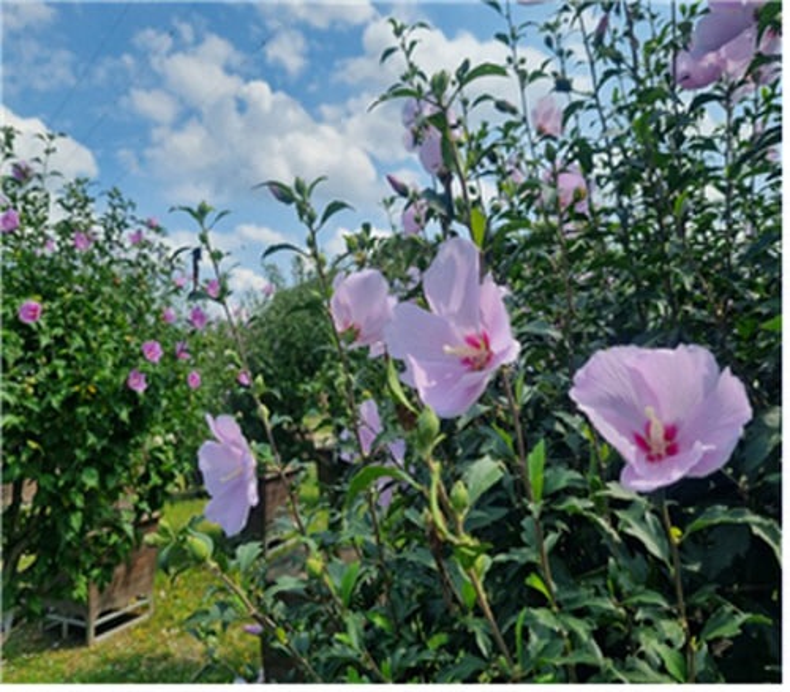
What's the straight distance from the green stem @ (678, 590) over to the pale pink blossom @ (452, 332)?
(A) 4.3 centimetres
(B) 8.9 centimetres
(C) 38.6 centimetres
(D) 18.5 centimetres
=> D
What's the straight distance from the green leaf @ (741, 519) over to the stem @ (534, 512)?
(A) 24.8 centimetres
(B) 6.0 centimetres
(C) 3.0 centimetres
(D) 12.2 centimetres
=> D
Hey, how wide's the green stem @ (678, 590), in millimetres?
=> 4 millimetres
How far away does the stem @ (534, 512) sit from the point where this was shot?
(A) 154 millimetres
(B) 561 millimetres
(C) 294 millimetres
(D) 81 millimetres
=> B
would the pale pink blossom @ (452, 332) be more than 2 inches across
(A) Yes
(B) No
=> A
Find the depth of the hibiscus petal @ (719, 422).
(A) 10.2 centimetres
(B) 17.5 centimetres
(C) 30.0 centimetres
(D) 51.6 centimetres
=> D
